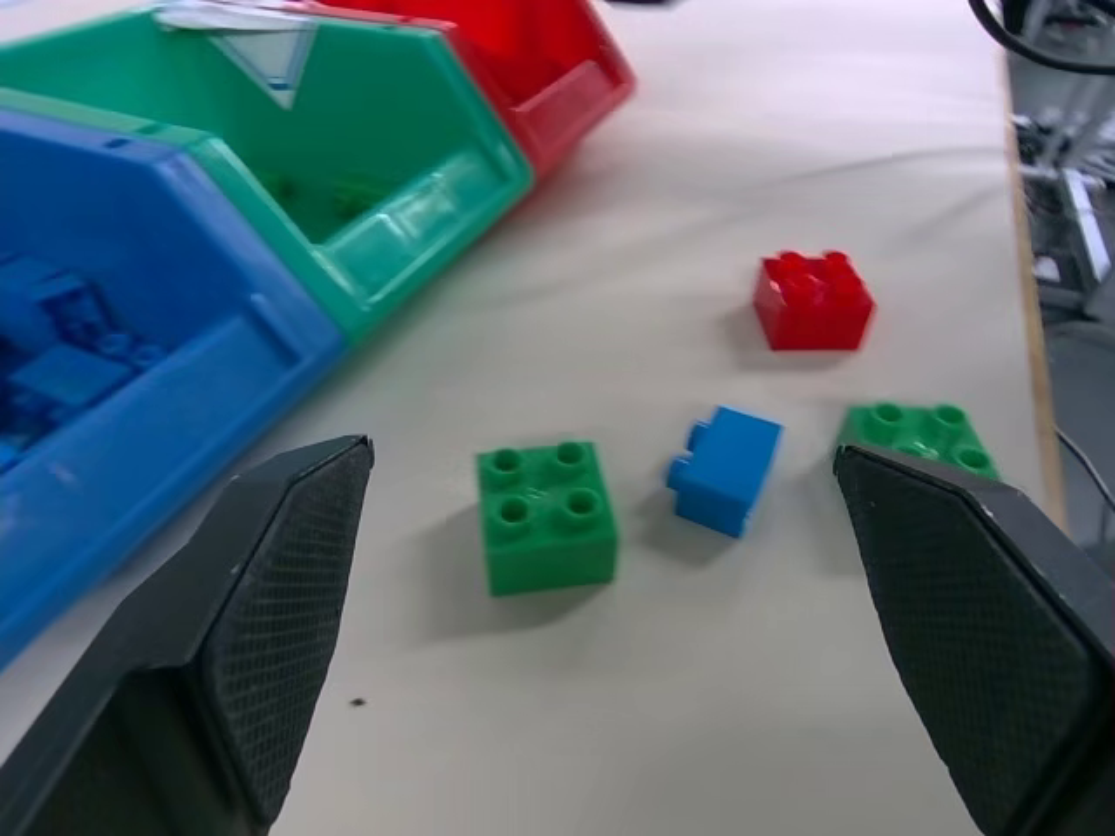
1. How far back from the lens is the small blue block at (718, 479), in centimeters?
The small blue block at (718, 479) sits about 18.0 cm away.
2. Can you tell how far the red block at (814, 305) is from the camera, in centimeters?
Approximately 23.0 cm.
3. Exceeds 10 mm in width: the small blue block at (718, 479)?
yes
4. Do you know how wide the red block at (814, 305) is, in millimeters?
That'd be about 40 mm.
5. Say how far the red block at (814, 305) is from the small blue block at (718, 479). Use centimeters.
roughly 8.6 cm
